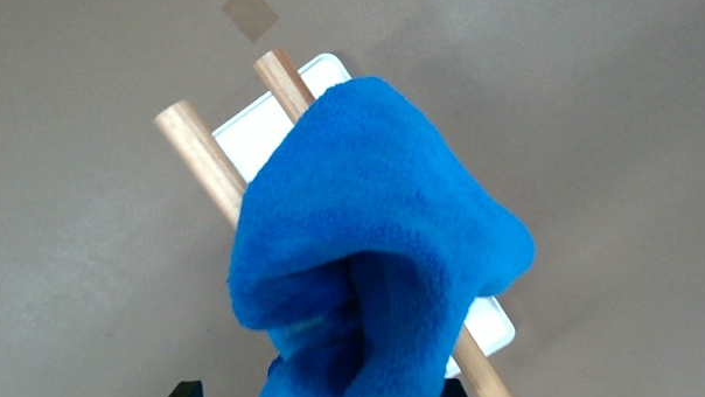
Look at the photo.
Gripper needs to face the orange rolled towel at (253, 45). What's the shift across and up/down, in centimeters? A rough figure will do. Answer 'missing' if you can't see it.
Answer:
missing
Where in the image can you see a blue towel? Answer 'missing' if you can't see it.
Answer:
(371, 312)
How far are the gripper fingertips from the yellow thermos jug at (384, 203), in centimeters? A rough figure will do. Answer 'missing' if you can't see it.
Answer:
missing
